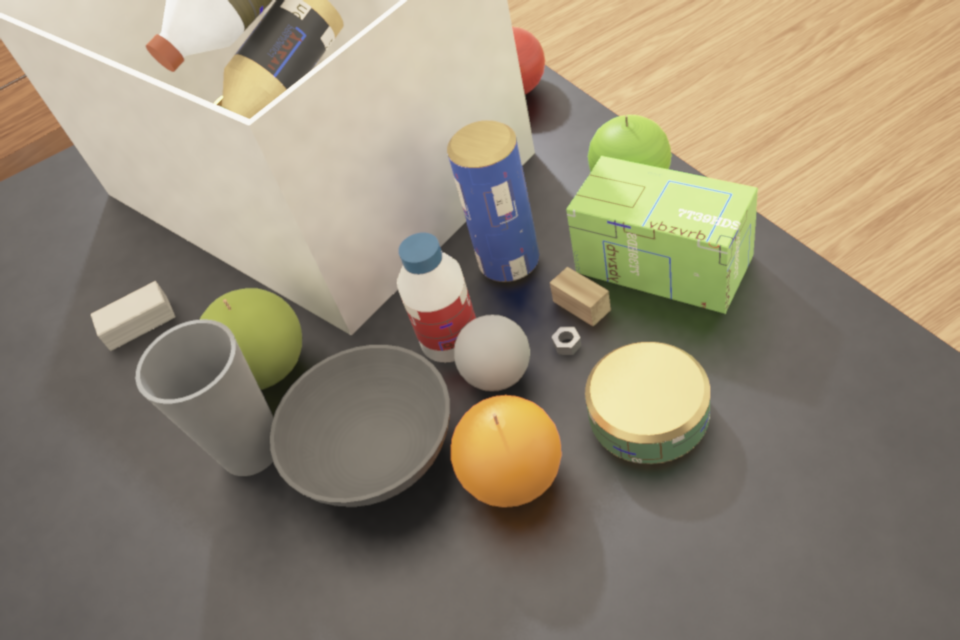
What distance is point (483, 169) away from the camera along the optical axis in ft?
2.060

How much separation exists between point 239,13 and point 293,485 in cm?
40.8

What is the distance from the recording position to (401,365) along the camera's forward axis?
0.650 m

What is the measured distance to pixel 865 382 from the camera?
1.968ft

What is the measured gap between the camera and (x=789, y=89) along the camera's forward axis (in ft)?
7.167

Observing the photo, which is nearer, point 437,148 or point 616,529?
point 616,529

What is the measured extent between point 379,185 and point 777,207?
1472 millimetres

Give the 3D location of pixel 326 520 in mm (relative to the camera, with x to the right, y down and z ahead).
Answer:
(-110, 143, 612)

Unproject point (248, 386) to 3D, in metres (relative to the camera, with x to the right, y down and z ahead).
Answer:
(-0.161, 0.046, 0.598)

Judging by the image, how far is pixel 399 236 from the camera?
719 millimetres

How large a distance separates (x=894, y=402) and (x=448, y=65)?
1.358ft

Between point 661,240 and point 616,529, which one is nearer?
point 616,529

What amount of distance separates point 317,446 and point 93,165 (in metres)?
0.440

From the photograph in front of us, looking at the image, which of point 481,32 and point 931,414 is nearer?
point 931,414

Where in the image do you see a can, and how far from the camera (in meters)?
(648,402), 0.582 meters

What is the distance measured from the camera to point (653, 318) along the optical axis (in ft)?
2.203

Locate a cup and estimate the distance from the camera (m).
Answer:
(217, 408), 0.576 m

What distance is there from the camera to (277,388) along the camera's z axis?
0.699m

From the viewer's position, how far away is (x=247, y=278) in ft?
2.596
